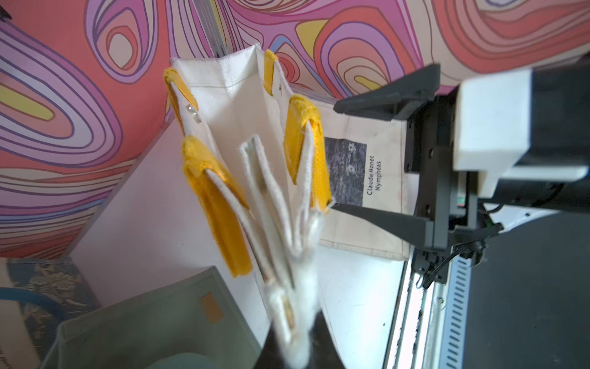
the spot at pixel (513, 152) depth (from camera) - 8.5 cm
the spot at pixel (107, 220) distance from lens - 51.0 cm
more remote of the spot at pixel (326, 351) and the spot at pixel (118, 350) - the spot at pixel (118, 350)
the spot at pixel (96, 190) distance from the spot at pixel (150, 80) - 30.2 cm
